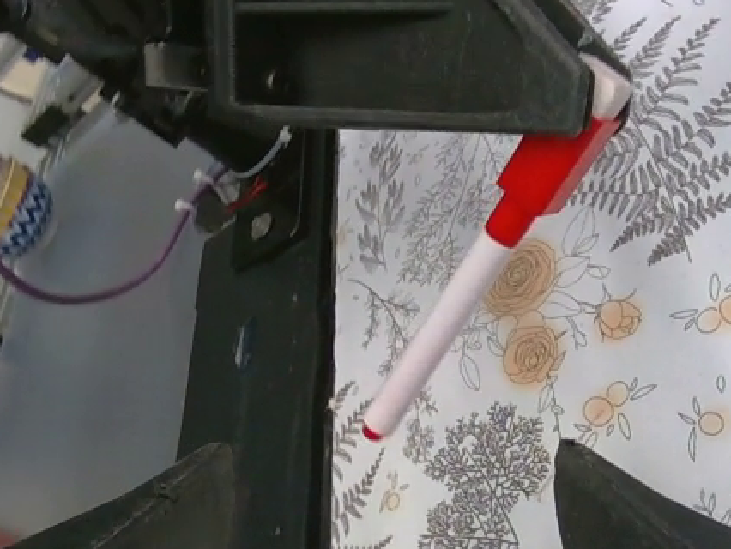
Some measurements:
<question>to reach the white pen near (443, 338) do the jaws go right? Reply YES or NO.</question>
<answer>YES</answer>
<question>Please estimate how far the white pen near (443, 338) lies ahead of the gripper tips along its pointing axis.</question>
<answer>3 cm forward.</answer>
